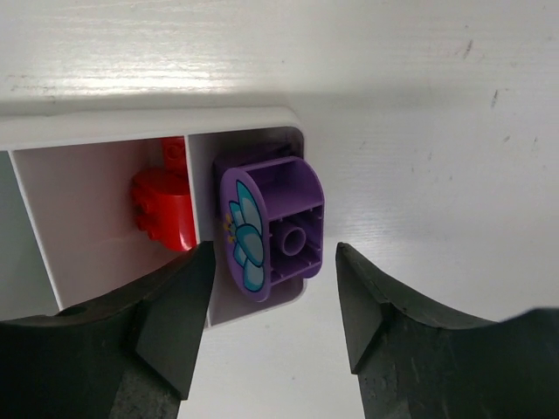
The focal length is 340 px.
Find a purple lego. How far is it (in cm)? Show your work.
Position in the image: (271, 198)
Edge pixels: (266, 161), (282, 280)
Size in the image = sqrt((282 - 266)^2 + (280 - 161)^2) = 120 px
True size ≈ 5.1 cm
Distance = focal length * true size / size in the image = 340 * 5.1 / 120 = 14.4 cm
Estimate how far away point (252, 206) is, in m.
0.137
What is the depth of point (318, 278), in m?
0.262
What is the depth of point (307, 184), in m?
0.148
